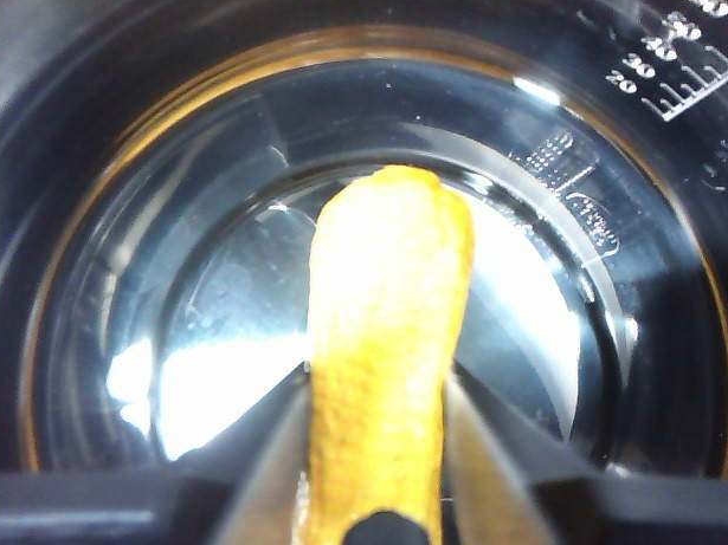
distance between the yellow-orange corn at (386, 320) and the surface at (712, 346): 10.5 centimeters
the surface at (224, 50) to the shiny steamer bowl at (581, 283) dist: 12.8 centimeters
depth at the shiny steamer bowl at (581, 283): 17.4 centimeters
